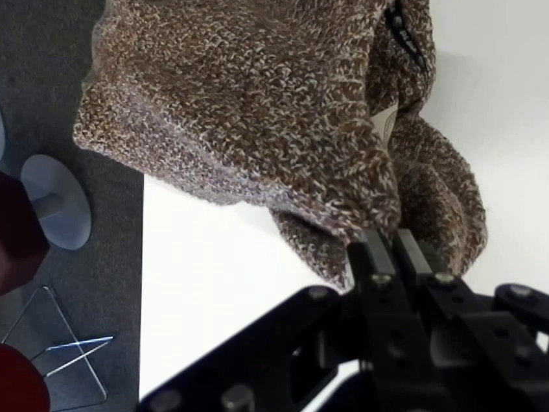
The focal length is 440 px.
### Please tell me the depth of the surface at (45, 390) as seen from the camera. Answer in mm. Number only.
2056

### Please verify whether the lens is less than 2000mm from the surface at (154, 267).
yep

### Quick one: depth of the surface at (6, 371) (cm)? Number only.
194

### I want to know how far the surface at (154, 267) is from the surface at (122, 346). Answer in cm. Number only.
174

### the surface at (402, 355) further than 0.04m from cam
yep

